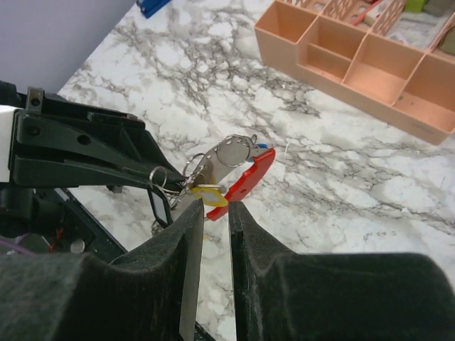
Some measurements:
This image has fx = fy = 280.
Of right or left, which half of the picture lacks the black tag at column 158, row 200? Right.
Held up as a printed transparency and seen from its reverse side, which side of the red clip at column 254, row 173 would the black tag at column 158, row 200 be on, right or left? Right.
